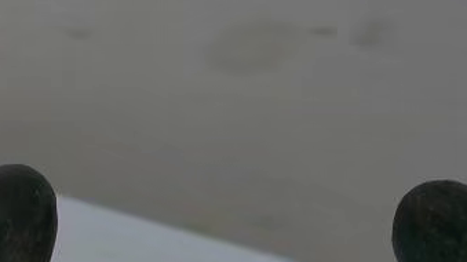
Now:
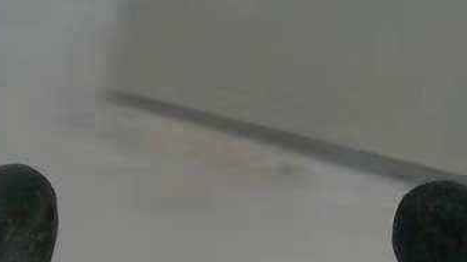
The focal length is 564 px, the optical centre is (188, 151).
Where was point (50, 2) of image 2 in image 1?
[432, 49]
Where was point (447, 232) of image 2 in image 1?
on the gripper
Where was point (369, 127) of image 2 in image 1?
out of view
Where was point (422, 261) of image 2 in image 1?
on the gripper
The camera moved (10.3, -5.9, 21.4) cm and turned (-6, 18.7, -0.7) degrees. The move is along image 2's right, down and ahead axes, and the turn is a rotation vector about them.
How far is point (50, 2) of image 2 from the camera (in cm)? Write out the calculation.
Same point in image 1: (432, 49)
Lens distortion: small
With the camera's turn undone = (432, 49) rotated by (6, -18.7, 0.7) degrees = (239, -1)
Parallax in x = 239 − 50 = 189 px
Pixels from centre = 239 − 188 = 51 px
Depth = (focal length × move right − pixels from centre × move ahead) / parallax = (564 × 10.3 − 51 × 21.4) / 189 = (5809.2 − 1091.4) / 189 = 4717.8 / 189 = 25.0 cm
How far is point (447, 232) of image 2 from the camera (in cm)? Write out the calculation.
Same point in image 1: it moves with the camera, so can't triangulate
Depth ≈ 8.6 cm
